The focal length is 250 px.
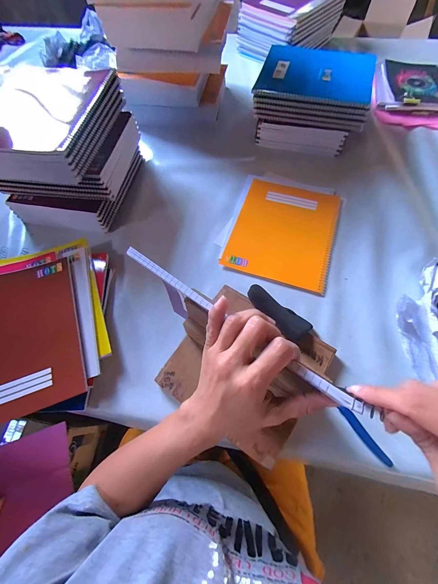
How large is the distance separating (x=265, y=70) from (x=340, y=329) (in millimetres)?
599

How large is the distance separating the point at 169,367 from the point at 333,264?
1.167ft

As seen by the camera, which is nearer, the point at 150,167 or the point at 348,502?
the point at 150,167

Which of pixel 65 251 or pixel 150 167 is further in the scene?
pixel 150 167

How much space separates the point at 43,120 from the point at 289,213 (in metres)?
0.71

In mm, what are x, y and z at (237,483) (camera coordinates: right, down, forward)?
(32, 327, 433)

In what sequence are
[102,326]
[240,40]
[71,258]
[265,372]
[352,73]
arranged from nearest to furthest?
[265,372] → [102,326] → [71,258] → [352,73] → [240,40]

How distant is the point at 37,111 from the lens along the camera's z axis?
2.157 feet

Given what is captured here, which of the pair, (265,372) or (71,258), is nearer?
(265,372)

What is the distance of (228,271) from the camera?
494 millimetres

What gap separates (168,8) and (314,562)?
1031 mm

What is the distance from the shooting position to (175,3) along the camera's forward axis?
1.614ft

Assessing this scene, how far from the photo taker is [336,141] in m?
0.60

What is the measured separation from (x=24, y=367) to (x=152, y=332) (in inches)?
10.40

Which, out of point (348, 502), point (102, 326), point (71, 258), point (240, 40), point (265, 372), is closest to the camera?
point (265, 372)

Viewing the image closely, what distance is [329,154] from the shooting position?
62.4 centimetres

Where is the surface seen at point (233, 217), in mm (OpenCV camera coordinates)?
(30, -160, 547)

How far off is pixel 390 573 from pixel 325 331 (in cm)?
107.4

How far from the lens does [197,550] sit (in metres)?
0.22

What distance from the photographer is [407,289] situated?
1.473 feet

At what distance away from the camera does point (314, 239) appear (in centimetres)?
50.9

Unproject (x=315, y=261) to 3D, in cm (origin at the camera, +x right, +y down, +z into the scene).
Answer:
(18.5, -5.8, 48.6)

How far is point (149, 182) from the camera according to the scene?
60.2 cm
